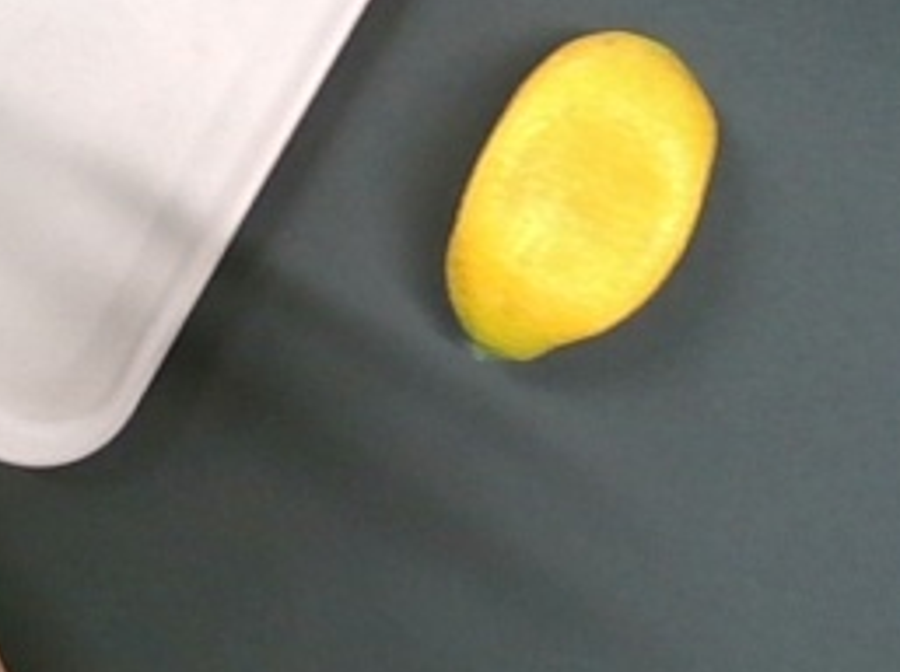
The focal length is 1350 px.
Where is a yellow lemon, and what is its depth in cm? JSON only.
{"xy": [579, 194], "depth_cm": 32.1}
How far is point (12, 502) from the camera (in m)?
0.399
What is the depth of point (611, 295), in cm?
32.2
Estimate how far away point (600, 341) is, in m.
0.363
